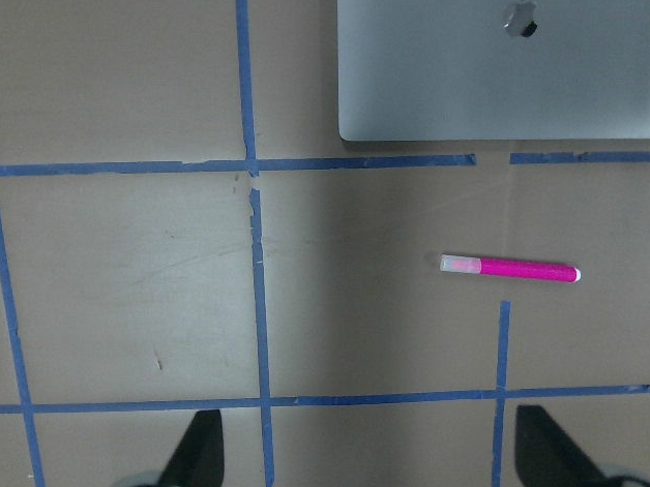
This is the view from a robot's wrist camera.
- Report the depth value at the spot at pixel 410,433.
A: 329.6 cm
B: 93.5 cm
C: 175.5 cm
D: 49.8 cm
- D
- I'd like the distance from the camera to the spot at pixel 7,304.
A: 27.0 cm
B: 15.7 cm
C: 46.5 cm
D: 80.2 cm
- C
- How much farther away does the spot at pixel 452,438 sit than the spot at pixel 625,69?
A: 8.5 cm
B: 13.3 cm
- A
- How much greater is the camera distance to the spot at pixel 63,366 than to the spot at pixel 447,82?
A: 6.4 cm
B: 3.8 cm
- A
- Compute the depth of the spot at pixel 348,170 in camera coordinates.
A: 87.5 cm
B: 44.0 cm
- B
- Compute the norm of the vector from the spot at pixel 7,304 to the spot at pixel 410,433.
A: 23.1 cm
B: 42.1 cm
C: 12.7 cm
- B
